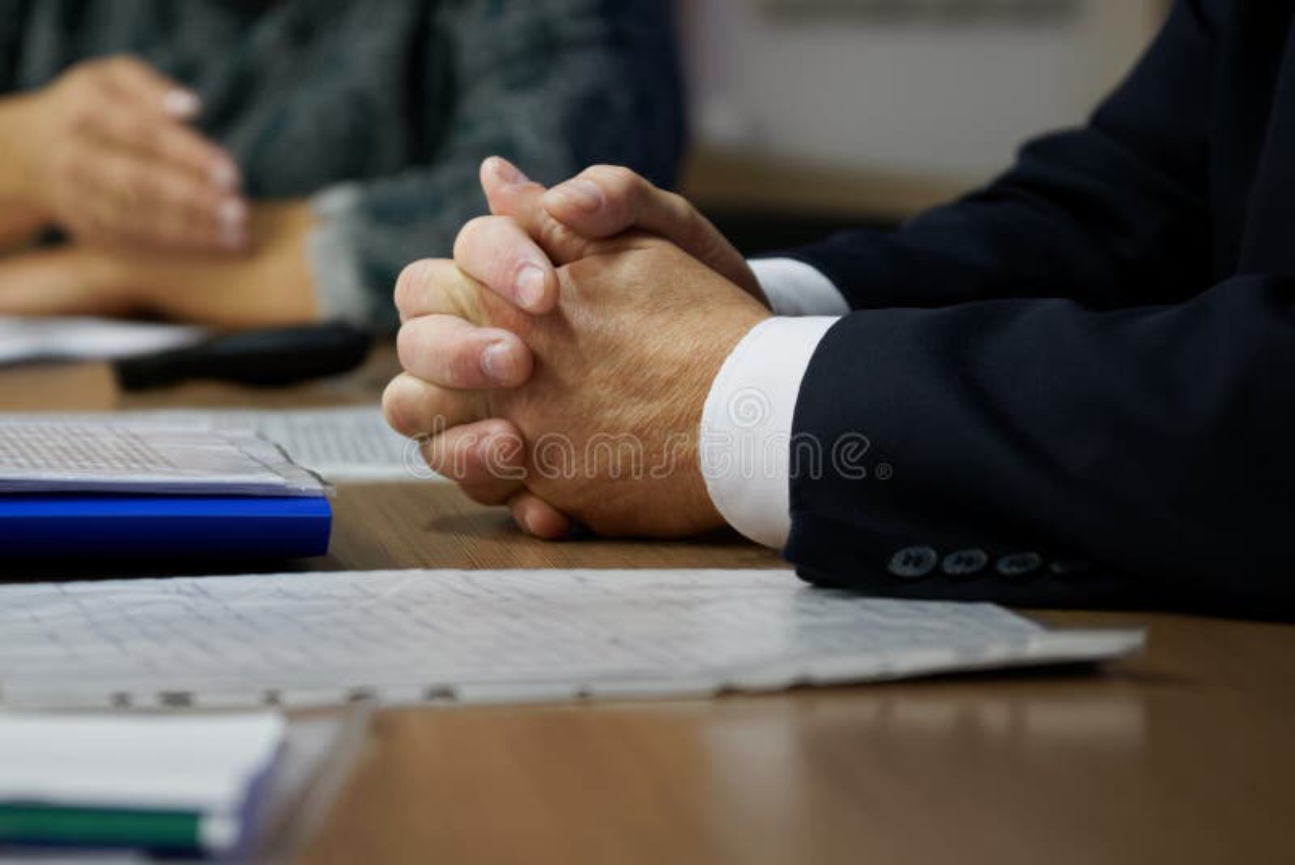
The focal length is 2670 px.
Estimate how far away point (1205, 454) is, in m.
0.777
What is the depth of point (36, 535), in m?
0.803
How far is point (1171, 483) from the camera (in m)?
0.781
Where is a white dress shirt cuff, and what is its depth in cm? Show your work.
Location: (758, 426)
Edge pixels: (738, 530), (776, 318)
Apparent size = √((776 - 738)² + (530 - 318)²) = 215 px
Actual size ≈ 6.8 cm
Depth = focal length × actual size / apparent size = 2670 × 6.8 / 215 = 84.4 cm
